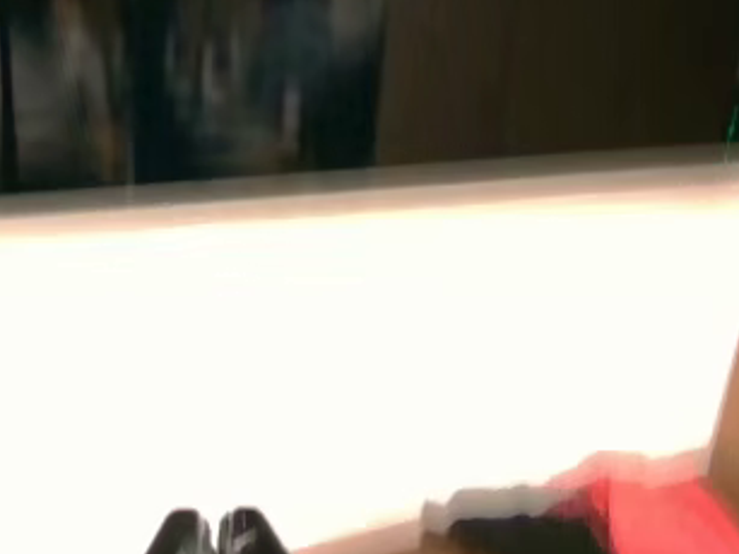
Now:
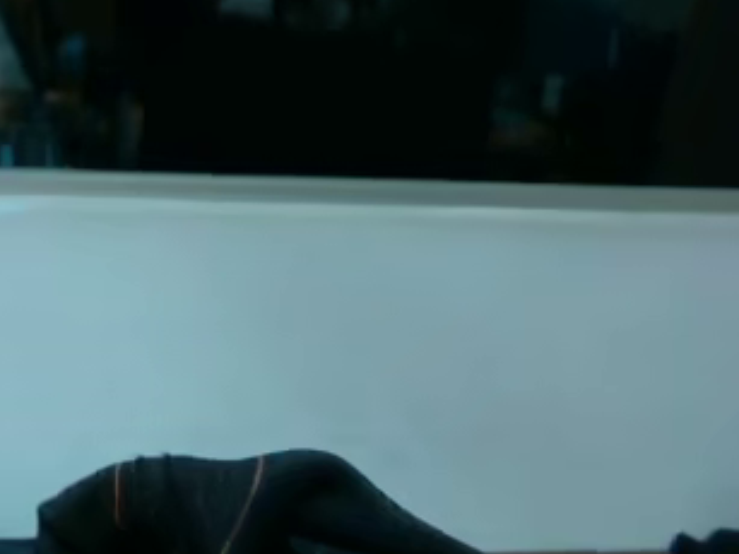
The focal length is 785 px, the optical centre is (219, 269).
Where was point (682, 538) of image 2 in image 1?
[428, 504]
